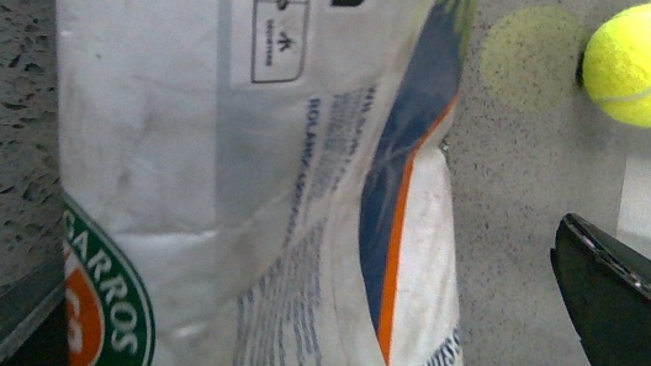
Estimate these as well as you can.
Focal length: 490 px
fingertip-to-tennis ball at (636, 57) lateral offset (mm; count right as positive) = +165
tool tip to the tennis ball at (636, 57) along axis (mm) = 154
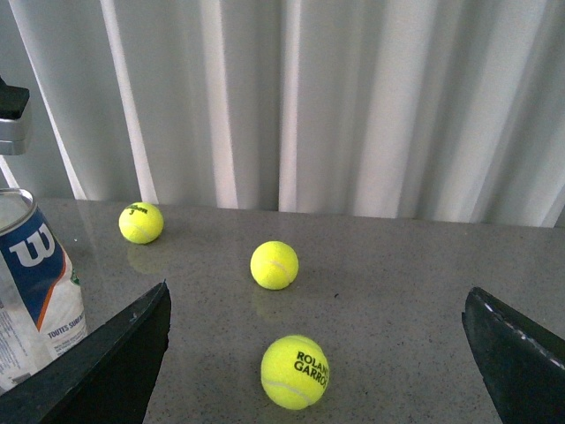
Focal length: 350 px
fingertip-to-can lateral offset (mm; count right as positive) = -182
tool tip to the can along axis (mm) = 107
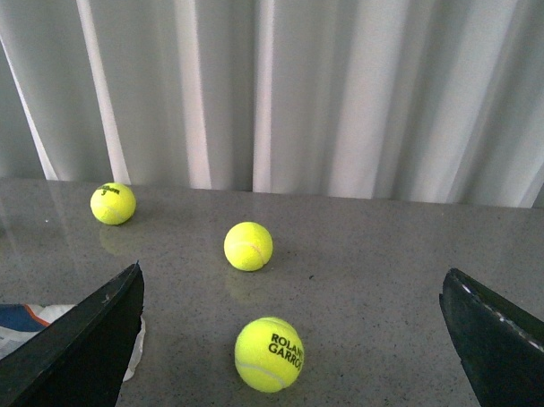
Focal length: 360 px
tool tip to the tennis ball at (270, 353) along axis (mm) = 136
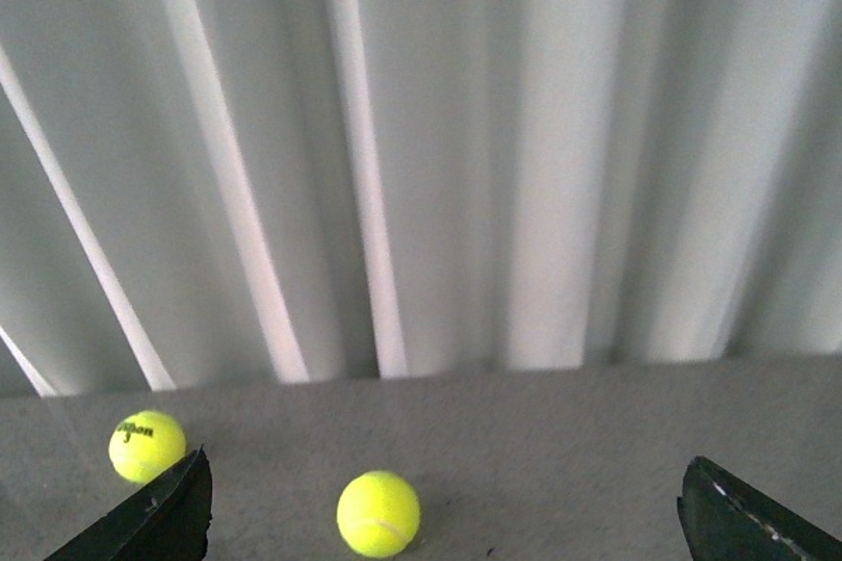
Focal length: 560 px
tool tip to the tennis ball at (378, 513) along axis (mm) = 239
